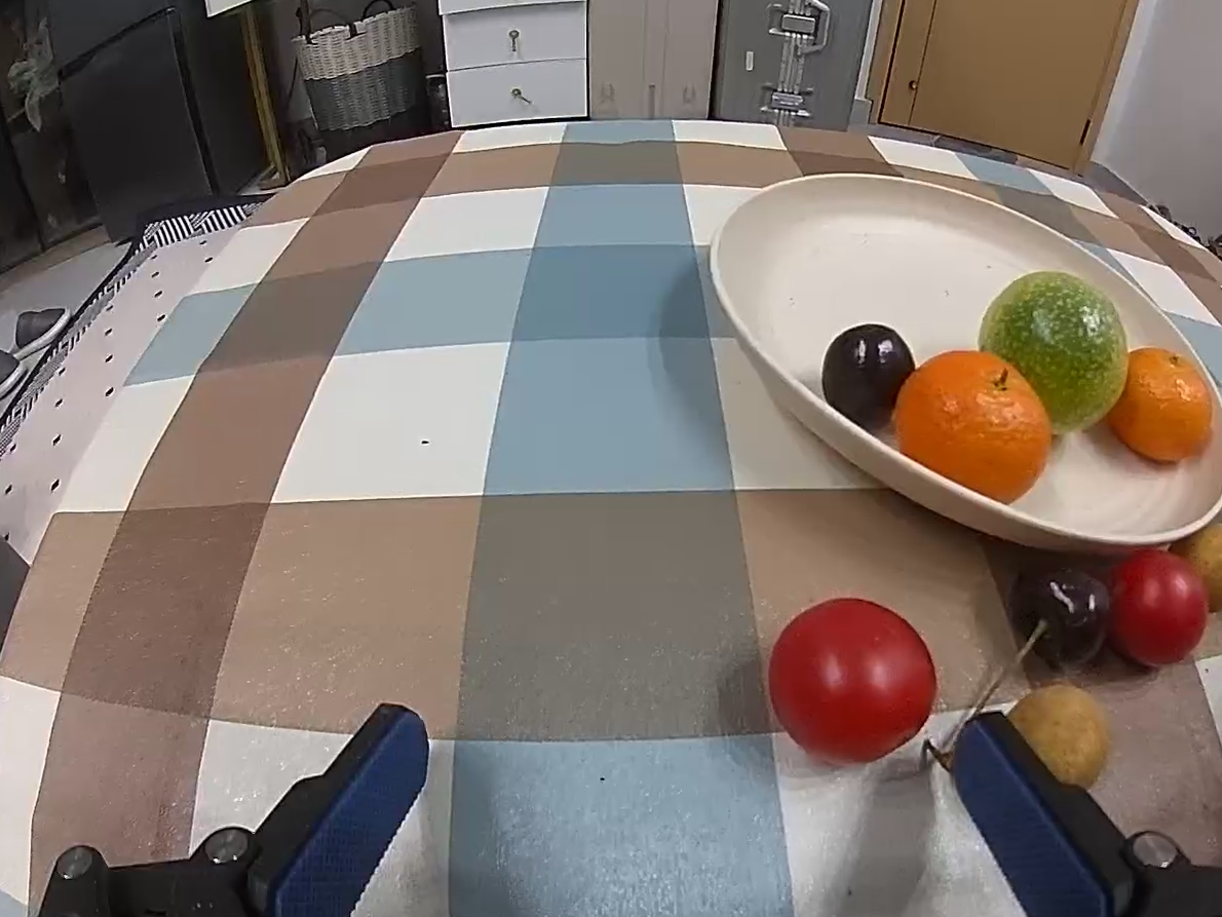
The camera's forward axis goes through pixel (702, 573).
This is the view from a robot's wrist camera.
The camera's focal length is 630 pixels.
**Question:** in camera coordinates (x right, y up, z backward), what is the position of the dark plum? use cm.
**Answer:** (4.9, 4.4, -16.5)

**Question:** I need the 3D location of the dark cherry in the camera's coordinate frame (x right, y up, z backward). What is it in cm?
**Answer:** (8.6, -1.9, -12.7)

